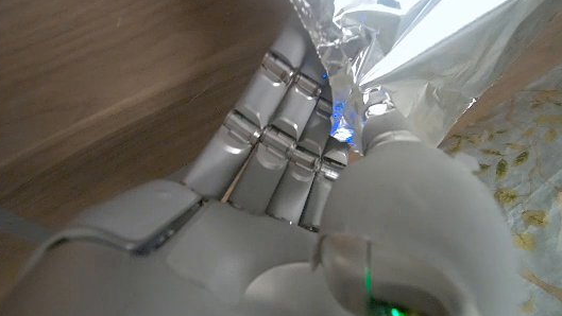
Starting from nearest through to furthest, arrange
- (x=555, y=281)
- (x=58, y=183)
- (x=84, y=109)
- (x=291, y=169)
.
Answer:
(x=291, y=169) < (x=84, y=109) < (x=58, y=183) < (x=555, y=281)

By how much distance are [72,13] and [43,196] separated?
15.4cm

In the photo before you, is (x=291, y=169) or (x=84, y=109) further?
(x=84, y=109)

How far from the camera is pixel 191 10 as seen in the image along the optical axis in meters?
0.18

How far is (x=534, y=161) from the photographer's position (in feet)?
1.22

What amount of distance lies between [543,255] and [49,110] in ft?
1.86

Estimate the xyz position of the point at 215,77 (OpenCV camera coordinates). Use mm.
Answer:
(-59, -68, 220)

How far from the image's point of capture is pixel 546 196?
335 mm

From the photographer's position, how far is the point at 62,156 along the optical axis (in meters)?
0.21

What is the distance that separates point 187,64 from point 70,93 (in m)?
0.09

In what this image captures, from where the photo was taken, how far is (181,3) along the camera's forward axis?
7.07 inches

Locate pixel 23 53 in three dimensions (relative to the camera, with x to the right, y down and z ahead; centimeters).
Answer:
(-16.8, -6.3, 16.6)

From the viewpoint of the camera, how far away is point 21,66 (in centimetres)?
16.9

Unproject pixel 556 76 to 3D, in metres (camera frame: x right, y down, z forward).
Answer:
(0.626, -0.171, 0.503)

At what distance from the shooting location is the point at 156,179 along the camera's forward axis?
260mm

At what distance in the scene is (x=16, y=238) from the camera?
234 mm

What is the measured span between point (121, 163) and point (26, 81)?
85mm

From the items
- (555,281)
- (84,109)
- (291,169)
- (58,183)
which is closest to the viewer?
(291,169)

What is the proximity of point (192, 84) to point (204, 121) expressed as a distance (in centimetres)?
3.7

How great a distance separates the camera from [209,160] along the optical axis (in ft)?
0.32

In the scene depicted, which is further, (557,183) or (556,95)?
(556,95)

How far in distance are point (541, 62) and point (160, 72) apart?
734 mm
